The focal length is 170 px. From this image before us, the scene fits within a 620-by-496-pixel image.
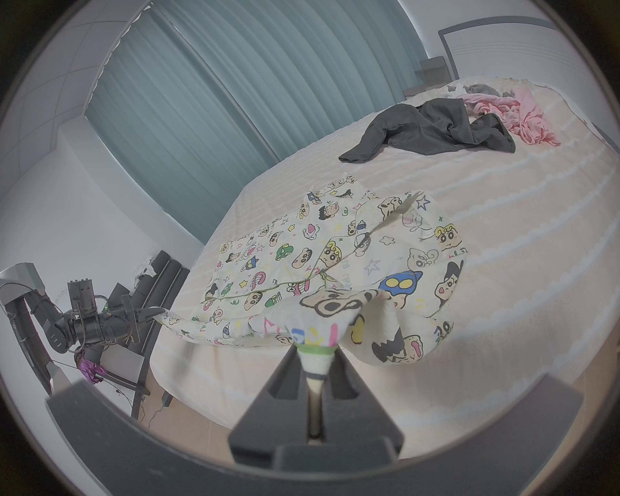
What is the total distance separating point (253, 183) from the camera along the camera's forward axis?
1228 mm

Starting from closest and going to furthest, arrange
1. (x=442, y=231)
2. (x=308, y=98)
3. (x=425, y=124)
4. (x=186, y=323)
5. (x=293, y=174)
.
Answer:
1. (x=442, y=231)
2. (x=186, y=323)
3. (x=425, y=124)
4. (x=293, y=174)
5. (x=308, y=98)

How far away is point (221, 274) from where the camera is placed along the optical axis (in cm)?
46.1

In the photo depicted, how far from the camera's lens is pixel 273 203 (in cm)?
64.9

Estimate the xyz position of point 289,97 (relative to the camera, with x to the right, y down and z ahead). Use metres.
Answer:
(-0.162, -1.230, 1.068)

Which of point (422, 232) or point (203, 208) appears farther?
point (203, 208)

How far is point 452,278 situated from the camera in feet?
0.51

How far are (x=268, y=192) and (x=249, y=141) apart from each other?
959 millimetres

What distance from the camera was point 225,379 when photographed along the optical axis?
0.736 feet

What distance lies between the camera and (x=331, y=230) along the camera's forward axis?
1.068ft

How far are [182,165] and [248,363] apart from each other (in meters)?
2.05

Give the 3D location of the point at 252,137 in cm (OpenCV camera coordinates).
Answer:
(-51.8, -100.8, 130.3)

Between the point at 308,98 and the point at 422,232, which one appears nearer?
the point at 422,232

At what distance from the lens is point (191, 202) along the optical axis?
175.8cm

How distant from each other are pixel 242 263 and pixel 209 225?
198.7cm

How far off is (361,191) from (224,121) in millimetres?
1569

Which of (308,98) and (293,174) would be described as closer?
(293,174)

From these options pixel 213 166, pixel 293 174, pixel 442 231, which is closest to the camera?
pixel 442 231

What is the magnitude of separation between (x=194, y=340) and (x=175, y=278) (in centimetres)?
204.1

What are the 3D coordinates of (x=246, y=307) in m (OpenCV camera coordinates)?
(-0.126, 0.119, 0.311)

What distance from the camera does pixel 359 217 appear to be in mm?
288

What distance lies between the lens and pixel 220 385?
0.22 meters

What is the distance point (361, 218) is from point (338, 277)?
0.371 ft
